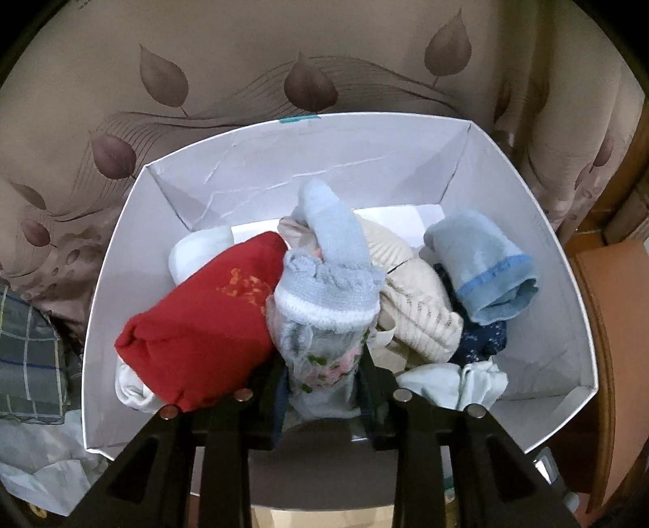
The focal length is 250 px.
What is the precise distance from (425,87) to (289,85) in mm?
158

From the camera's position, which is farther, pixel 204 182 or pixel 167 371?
pixel 204 182

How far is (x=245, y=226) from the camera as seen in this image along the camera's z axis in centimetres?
26.3

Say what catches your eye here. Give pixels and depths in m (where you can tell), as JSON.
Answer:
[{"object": "white box", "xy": [122, 228], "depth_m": 0.139}, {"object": "red garment", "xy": [203, 325], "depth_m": 0.088}, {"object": "leaf-printed beige cover", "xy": [284, 61]}, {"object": "light blue sock", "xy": [487, 268], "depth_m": 0.130}, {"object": "checked cloth", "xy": [29, 358]}]

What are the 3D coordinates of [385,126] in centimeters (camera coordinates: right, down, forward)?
(5.2, -12.3, 16.9)

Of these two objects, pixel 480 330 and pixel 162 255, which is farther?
pixel 162 255

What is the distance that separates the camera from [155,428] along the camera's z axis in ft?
0.179

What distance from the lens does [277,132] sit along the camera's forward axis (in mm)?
171

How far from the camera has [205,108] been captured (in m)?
0.217

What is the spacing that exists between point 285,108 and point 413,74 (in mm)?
156

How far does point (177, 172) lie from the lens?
184 millimetres

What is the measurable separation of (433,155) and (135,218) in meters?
0.262

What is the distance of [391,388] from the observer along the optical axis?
3.15 inches

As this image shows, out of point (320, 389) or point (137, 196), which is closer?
point (320, 389)

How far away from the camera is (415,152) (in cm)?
19.1

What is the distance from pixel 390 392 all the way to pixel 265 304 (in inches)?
2.69

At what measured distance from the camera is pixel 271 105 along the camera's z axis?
0.236 metres

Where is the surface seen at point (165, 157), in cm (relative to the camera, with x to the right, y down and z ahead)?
(-13.4, -10.6, 16.7)
